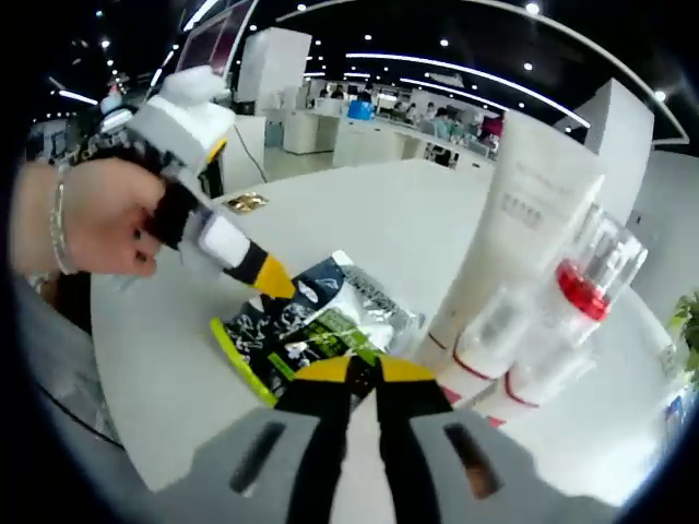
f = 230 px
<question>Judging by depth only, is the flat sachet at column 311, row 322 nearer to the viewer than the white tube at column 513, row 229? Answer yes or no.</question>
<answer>no</answer>
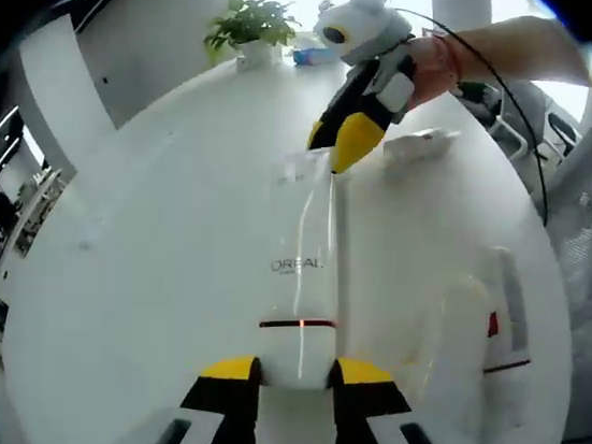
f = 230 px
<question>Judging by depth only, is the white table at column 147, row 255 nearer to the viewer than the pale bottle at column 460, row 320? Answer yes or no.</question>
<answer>no</answer>
